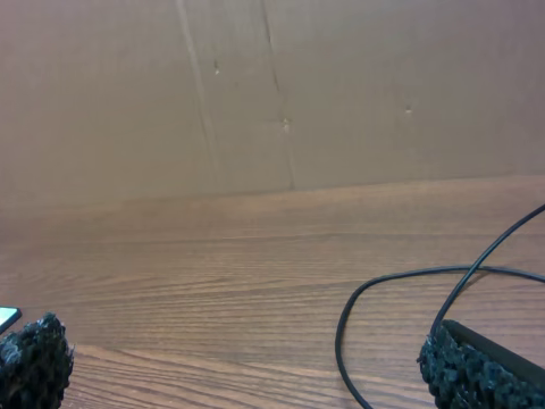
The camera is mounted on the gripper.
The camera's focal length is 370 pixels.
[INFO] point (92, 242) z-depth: 0.623 meters
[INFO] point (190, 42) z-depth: 0.597 meters
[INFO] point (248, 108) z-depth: 0.618 meters
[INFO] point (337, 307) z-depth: 0.372 meters
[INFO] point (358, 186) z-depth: 0.624 meters
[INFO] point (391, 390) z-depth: 0.281 meters
